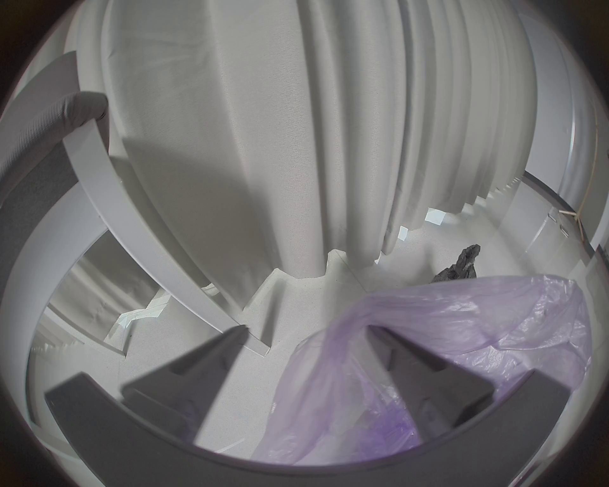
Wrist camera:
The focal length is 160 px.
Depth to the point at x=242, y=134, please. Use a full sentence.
The scene depth at the point at x=242, y=134 is 23 cm.

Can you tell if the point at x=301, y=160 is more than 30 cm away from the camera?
no

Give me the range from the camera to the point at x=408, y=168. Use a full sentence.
The scene depth at the point at x=408, y=168 is 28 cm.

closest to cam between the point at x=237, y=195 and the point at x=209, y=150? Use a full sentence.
The point at x=237, y=195 and the point at x=209, y=150 differ in depth, and the closer of them is the point at x=209, y=150.

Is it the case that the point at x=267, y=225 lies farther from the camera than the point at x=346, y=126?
yes

